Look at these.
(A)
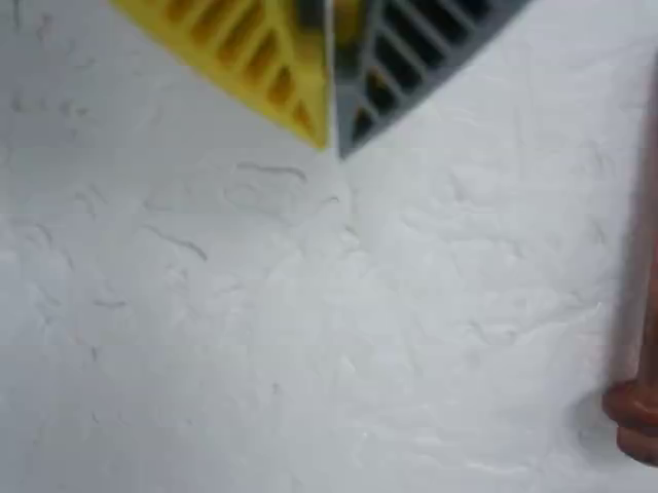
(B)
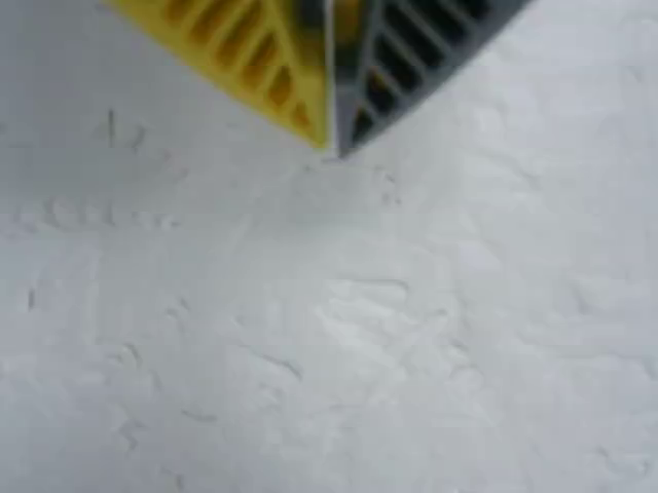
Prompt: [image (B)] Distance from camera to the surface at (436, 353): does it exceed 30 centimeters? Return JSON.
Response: {"value": false}

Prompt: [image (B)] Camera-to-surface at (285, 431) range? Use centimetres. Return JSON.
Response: {"value_cm": 15.2}

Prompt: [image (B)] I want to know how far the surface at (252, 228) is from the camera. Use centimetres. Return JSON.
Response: {"value_cm": 16.5}

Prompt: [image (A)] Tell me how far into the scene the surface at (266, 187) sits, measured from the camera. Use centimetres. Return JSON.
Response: {"value_cm": 14.4}

